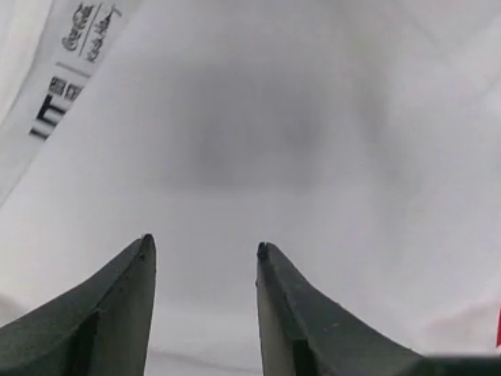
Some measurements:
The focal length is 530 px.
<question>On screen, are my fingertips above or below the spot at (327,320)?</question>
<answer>above</answer>
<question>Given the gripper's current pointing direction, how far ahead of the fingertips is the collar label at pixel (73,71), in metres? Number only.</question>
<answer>0.056</answer>
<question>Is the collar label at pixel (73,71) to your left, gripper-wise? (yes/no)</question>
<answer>yes</answer>
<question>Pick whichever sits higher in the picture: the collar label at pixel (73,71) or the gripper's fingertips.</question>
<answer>the collar label at pixel (73,71)</answer>
